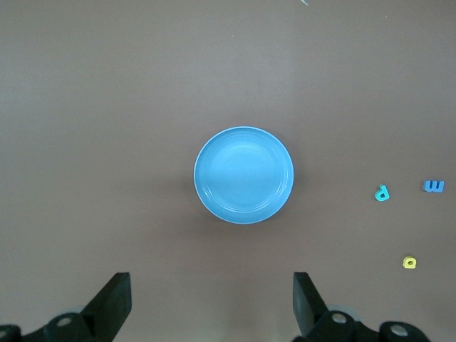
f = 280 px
Query: left/right + up/down from the gripper's centerline to the blue plate near (243, 176)
I need it in centimeters. Count right and down as positive.
Result: 3.6, -2.3
